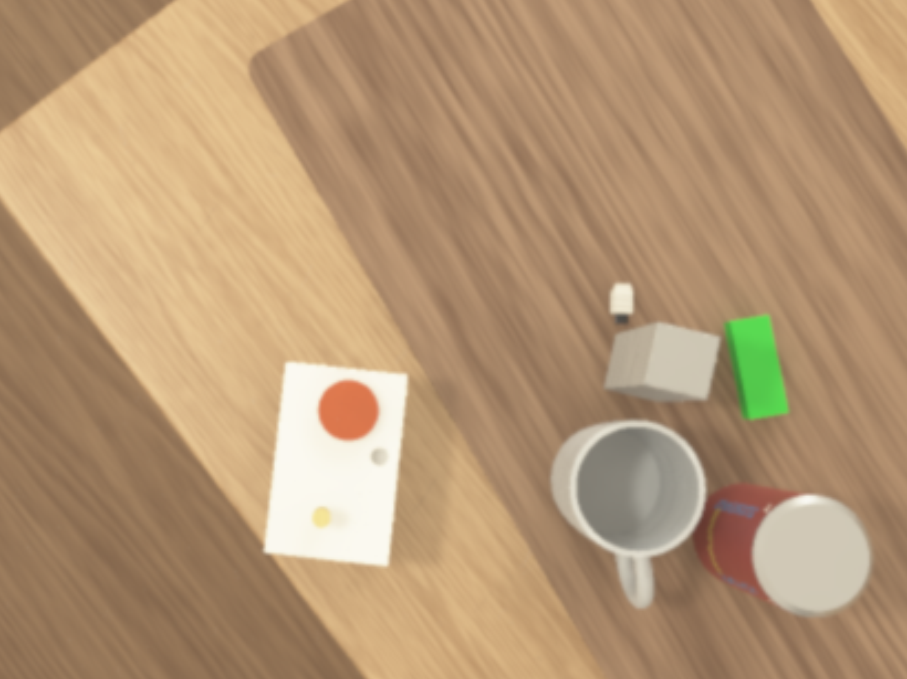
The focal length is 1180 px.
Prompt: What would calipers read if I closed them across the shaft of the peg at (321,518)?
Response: ~1 cm

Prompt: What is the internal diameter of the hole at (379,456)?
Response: ~1 cm

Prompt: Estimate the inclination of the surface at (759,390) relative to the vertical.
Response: ~90°

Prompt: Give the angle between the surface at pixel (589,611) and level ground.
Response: ~0°

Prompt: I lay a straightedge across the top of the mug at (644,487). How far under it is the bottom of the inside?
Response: ~8 cm

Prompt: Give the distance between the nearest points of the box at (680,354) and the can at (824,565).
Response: ~7 cm

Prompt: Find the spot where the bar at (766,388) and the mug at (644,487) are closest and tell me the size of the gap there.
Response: ~6 cm

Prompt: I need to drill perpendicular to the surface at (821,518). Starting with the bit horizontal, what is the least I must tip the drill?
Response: ~90°

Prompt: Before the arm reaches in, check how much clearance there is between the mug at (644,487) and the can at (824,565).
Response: ~2 cm

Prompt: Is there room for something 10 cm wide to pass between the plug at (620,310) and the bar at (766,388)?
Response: No

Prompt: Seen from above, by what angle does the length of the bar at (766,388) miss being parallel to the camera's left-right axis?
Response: ~80°

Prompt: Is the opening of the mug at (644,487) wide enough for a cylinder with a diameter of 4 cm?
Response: Yes

